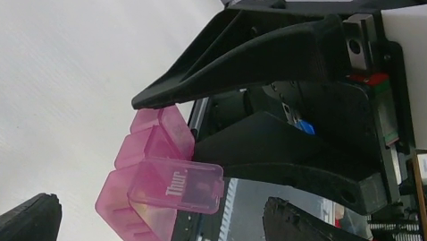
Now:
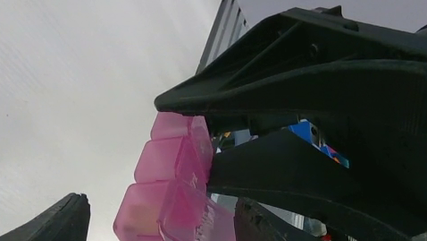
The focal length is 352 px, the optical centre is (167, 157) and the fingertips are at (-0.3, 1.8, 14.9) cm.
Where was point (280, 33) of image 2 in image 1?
[227, 24]
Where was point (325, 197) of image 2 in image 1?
[288, 162]
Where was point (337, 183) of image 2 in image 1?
[299, 148]
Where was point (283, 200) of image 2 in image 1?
[255, 171]
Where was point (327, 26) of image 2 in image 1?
[258, 9]
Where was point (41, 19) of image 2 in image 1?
[43, 40]
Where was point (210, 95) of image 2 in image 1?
[171, 87]
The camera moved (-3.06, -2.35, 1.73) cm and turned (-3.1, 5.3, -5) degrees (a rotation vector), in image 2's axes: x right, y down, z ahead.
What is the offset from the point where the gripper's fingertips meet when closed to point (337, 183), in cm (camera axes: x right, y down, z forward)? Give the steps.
Match in image 1: (299, 148)
Lens distortion: small
With the camera's turn undone = (299, 148) rotated by (3.1, -5.3, 5) degrees = (264, 139)
Parallax in x = 264 - 337 = -73 px
Pixels from centre = 264 - 167 = 97 px
Depth = (focal length · move right - pixels from centre · move ahead) / parallax = (352 · (-3.06) - 97 · 1.73) / (-73) = (-1077.12 - 167.81) / (-73) = -1244.93 / (-73) = 17.1 cm
Right of the camera = (x - centre x) · depth / focal length = (337 - 167) · 17.1 / 352 = 8.3 cm
Down from the camera = (y - centre y) · depth / focal length = (183 - 157) · 17.1 / 352 = 1.3 cm
Offset = (right, down, depth) - fingertips = (8.3, 1.3, 17.1) - (-0.3, 1.8, 14.9) = (8.6, -0.5, 2.2) cm
Would the fingertips close on that exact spot? no
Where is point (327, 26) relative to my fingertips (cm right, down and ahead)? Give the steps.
Match in image 1: (258, 9)
Lens distortion: small
With the camera's turn undone = (258, 9) rotated by (3.1, -5.3, 5) degrees = (239, -3)
Parallax in x = 239 - 327 = -88 px
Pixels from centre = 239 - 167 = 72 px
Depth = (focal length · move right - pixels from centre · move ahead) / parallax = (352 · (-3.06) - 72 · 1.73) / (-88) = (-1077.12 - 124.56) / (-88) = -1201.68 / (-88) = 13.7 cm
Right of the camera = (x - centre x) · depth / focal length = (327 - 167) · 13.7 / 352 = 6.2 cm
Down from the camera = (y - centre y) · depth / focal length = (26 - 157) · 13.7 / 352 = -5.1 cm
Offset = (right, down, depth) - fingertips = (6.2, -5.1, 13.7) - (-0.3, 1.8, 14.9) = (6.5, -6.9, -1.2) cm
Would the fingertips close on that exact spot? no
